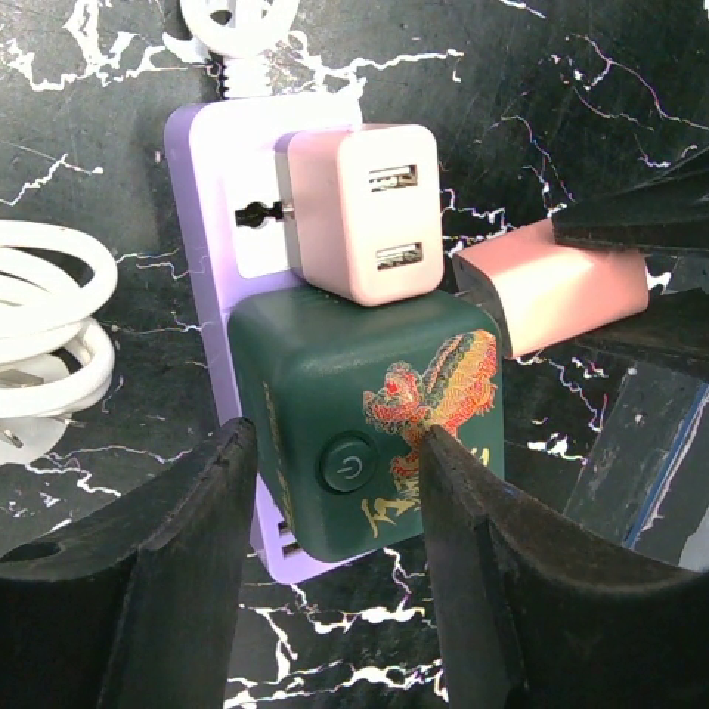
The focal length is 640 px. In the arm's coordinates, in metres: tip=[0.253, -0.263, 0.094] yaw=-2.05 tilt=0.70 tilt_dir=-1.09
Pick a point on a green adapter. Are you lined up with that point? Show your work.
Green adapter: at (361, 375)
Spot straight below the gripper: (332, 436)
Error right in the image ≈ 0.004 m
Error up in the image ≈ 0.017 m
Image right, in the arm's axes = (cos(yaw), sin(yaw)) = (cos(-2.05), sin(-2.05)) = (-0.461, -0.887)
Image up, in the arm's axes = (-sin(yaw), cos(yaw)) = (0.887, -0.461)
Move = error right · image right + error up · image up = 0.004 · (-0.461, -0.887) + 0.017 · (0.887, -0.461) = (0.013, -0.011) m
New position = tip + move = (0.253, -0.263) + (0.013, -0.011) = (0.266, -0.274) m
Length of the move = √(0.013² + (-0.011)²) = 0.017 m
Lined up (within 0.02 m)? 0.017 < 0.02, so yes
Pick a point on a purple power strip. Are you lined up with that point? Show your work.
Purple power strip: at (222, 136)
Spot straight below the gripper: (332, 436)
Error right in the image ≈ -0.010 m
Error up in the image ≈ 0.066 m
Image right, in the arm's axes = (cos(yaw), sin(yaw)) = (cos(-2.05), sin(-2.05)) = (-0.461, -0.887)
Image up, in the arm's axes = (-sin(yaw), cos(yaw)) = (0.887, -0.461)
Move = error right · image right + error up · image up = -0.010 · (-0.461, -0.887) + 0.066 · (0.887, -0.461) = (0.063, -0.022) m
New position = tip + move = (0.253, -0.263) + (0.063, -0.022) = (0.316, -0.285) m
Length of the move = √(0.063² + (-0.022)²) = 0.067 m
Lined up (within 0.02 m)? 0.067 ≥ 0.02, so no
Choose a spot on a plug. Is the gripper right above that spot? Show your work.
Plug: at (361, 188)
Spot straight below the gripper: (332, 436)
Error right in the image ≈ 0.010 m
Error up in the image ≈ 0.055 m
Image right, in the arm's axes = (cos(yaw), sin(yaw)) = (cos(-2.05), sin(-2.05)) = (-0.461, -0.887)
Image up, in the arm's axes = (-sin(yaw), cos(yaw)) = (0.887, -0.461)
Move = error right · image right + error up · image up = 0.010 · (-0.461, -0.887) + 0.055 · (0.887, -0.461) = (0.044, -0.034) m
New position = tip + move = (0.253, -0.263) + (0.044, -0.034) = (0.297, -0.297) m
Length of the move = √(0.044² + (-0.034)²) = 0.056 m
Lined up (within 0.02 m)? 0.056 ≥ 0.02, so no
